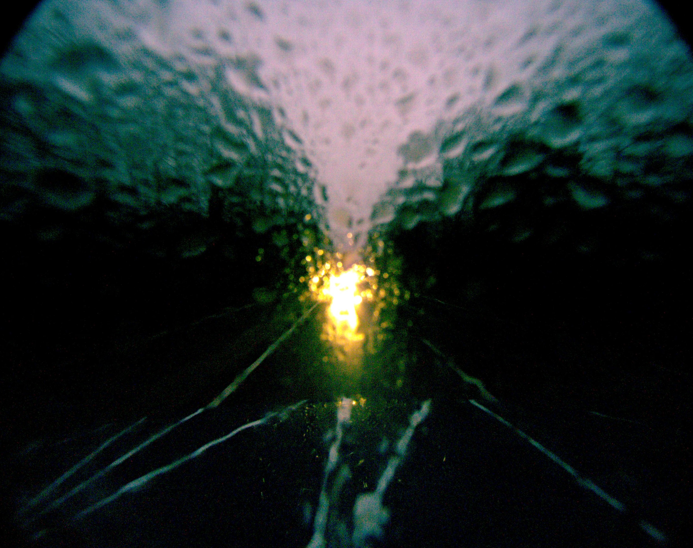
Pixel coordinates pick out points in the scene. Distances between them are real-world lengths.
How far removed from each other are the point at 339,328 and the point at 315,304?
20.3 ft

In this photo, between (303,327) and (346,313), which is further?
(346,313)

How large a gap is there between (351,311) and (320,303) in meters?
4.22

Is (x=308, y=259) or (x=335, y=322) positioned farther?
(x=308, y=259)

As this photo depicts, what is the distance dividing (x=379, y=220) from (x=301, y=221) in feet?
127

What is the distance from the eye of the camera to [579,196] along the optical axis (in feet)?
46.2

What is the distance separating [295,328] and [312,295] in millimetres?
12917

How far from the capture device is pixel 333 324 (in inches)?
313

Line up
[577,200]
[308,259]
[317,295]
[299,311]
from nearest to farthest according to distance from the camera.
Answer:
1. [299,311]
2. [577,200]
3. [317,295]
4. [308,259]

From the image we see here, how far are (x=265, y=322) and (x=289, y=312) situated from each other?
230cm

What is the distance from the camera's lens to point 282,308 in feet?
42.2

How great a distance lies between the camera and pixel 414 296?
16069 millimetres

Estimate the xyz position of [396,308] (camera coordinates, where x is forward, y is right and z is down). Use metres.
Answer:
(10.97, 2.20, 1.41)

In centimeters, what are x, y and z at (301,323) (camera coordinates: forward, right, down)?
(853, -162, 162)

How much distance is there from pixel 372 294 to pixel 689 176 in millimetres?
15189

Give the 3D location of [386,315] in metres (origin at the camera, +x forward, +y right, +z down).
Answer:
(9.02, 1.43, 1.43)

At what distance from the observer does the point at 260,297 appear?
29427 millimetres

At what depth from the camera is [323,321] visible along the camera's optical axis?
8554 mm

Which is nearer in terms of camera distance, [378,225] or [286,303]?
[286,303]

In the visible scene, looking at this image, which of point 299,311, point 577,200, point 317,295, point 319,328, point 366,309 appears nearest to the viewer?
point 319,328

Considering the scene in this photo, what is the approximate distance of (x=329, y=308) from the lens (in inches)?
467

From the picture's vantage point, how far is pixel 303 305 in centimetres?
1364

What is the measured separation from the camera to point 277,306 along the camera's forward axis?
13.7 m
